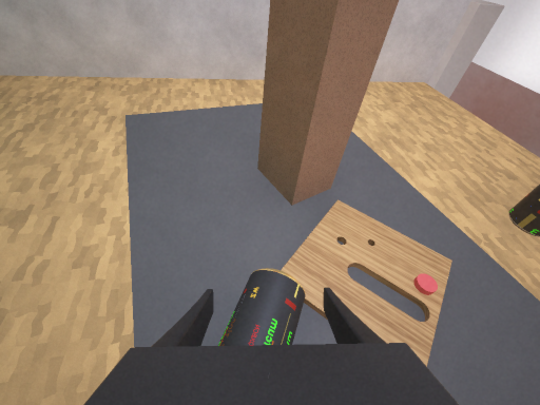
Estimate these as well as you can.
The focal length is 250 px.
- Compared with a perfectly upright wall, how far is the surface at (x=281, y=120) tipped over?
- 0°
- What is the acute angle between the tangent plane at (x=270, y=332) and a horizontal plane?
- 18°
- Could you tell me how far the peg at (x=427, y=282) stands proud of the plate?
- 0.7 cm
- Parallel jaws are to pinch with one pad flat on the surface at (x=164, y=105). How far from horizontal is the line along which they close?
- 90°
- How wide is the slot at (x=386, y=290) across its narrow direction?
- 2.3 cm
